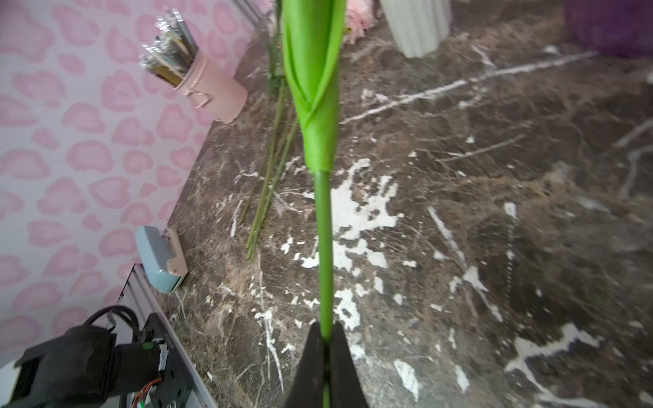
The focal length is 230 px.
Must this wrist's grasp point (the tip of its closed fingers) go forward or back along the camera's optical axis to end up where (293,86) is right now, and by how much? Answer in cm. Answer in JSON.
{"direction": "back", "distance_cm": 3.2}

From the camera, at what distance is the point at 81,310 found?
53.4cm

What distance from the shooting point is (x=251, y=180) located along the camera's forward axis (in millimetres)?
400

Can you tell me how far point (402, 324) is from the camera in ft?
0.636

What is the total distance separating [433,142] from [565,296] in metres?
0.148

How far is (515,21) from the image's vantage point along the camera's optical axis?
22.0 cm

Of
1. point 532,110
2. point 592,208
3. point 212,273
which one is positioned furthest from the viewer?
point 212,273

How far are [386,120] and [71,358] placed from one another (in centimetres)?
46.6

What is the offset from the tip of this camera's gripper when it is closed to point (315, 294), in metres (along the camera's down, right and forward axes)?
(0.042, -0.010, 0.158)

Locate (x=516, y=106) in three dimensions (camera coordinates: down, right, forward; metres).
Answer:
(-0.079, 0.166, 0.196)

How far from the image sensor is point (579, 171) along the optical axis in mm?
160

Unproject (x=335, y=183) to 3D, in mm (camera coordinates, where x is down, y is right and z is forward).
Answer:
(-25, 15, 286)

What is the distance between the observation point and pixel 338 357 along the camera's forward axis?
73 mm

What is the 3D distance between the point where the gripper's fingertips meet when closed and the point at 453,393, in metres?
0.135

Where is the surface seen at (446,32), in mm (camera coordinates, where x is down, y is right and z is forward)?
(-180, 137, 255)

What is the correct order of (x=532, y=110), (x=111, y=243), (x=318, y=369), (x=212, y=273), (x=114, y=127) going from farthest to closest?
(x=111, y=243) → (x=114, y=127) → (x=212, y=273) → (x=532, y=110) → (x=318, y=369)

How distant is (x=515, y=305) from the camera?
15.7cm

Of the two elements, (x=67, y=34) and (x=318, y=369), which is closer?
(x=318, y=369)

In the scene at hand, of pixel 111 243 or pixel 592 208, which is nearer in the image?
pixel 592 208

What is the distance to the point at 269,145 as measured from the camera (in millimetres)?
402

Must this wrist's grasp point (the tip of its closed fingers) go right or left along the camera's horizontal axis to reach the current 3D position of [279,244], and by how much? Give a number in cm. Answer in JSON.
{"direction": "left", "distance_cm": 6.1}

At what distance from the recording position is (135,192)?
56.7 cm

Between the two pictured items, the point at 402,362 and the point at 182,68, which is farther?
the point at 182,68

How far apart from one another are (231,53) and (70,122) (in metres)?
0.408

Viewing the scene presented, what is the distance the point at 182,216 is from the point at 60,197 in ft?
0.784

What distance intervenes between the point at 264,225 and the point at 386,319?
0.209 meters

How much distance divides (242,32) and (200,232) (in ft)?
1.879
